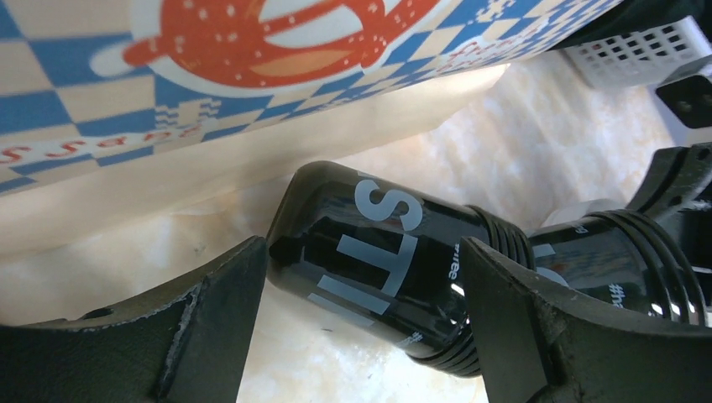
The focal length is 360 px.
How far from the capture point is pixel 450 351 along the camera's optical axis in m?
0.152

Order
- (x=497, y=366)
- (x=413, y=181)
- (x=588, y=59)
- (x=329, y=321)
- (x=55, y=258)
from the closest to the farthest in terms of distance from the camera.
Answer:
(x=497, y=366) < (x=55, y=258) < (x=329, y=321) < (x=413, y=181) < (x=588, y=59)

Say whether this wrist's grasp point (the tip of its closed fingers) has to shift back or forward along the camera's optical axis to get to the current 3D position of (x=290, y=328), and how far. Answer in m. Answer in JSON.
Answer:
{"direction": "forward", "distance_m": 0.048}

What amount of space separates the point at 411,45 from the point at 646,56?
0.360 meters

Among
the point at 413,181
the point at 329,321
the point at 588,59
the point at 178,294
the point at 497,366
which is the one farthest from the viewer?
the point at 588,59

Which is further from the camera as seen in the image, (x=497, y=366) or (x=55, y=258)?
(x=55, y=258)

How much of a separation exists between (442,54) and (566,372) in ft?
0.281

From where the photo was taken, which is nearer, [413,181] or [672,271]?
[672,271]

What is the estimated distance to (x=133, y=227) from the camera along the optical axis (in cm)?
17.0

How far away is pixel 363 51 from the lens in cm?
8.2

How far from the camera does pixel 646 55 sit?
329mm

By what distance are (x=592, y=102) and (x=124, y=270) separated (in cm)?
45.5

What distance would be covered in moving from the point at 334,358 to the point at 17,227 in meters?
0.154

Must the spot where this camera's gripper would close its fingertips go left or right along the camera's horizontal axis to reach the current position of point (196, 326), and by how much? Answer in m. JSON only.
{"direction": "left", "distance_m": 0.040}

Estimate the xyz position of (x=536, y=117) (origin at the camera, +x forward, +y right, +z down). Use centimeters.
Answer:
(34.2, 16.6, -7.9)

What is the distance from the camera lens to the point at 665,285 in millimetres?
159

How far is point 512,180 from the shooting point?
309 mm

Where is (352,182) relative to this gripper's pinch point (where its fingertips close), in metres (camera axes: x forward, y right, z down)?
(0.013, -0.004, -0.028)

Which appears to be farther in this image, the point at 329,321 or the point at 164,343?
the point at 329,321

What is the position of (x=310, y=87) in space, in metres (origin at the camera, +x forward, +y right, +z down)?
(0.090, -0.013, -0.028)

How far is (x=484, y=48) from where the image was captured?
0.383 feet

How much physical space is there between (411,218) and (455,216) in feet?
0.074

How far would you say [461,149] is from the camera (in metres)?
0.286

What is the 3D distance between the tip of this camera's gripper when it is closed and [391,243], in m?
0.013

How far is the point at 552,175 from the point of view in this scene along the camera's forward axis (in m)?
0.337

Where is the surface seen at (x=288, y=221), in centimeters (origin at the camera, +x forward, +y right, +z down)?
(15.8, -3.2, 0.9)

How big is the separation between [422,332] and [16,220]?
149mm
